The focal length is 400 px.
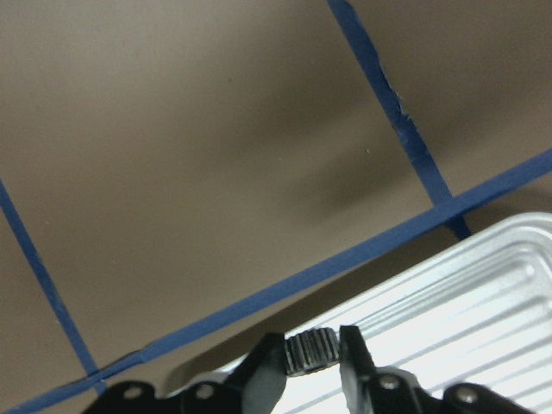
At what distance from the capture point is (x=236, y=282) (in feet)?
0.765

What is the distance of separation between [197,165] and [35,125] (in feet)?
0.372

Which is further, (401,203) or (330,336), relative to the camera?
(401,203)

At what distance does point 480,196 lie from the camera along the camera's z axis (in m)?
0.197

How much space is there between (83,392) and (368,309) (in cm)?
19.9

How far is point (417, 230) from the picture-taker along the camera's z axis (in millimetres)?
206

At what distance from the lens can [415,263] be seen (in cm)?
20.8

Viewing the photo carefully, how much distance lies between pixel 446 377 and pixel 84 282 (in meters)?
0.222

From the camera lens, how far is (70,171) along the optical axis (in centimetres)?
25.2

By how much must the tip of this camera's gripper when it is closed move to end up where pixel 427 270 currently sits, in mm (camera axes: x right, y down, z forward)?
(64, -25, 44)

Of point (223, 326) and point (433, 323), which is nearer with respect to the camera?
point (433, 323)

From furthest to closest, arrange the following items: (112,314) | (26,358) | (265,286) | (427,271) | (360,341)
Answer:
(26,358)
(112,314)
(265,286)
(427,271)
(360,341)

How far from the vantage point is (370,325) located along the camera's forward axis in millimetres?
215

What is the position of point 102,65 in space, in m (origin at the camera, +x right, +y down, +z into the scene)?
(-0.104, -0.085, 0.238)

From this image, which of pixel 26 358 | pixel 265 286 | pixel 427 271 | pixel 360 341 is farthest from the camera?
pixel 26 358

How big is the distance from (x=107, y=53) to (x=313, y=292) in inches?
7.24

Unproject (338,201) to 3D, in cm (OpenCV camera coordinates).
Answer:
(3.2, -0.3, 21.4)

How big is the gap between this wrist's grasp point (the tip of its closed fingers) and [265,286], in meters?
0.073

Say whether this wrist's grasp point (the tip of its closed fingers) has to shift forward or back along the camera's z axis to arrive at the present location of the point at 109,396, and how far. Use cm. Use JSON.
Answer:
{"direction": "back", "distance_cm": 5.7}

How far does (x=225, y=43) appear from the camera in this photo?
21.9cm

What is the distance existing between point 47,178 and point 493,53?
26.5 cm

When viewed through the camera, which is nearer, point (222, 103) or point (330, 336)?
point (330, 336)

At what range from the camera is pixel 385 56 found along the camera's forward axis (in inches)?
7.91

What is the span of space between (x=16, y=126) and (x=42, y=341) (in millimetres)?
145

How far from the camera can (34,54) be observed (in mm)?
249

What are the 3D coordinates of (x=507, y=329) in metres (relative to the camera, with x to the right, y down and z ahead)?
(0.115, 0.061, 0.199)

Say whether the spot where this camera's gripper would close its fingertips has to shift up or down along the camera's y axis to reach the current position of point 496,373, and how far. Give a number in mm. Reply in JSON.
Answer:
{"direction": "down", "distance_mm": 27}
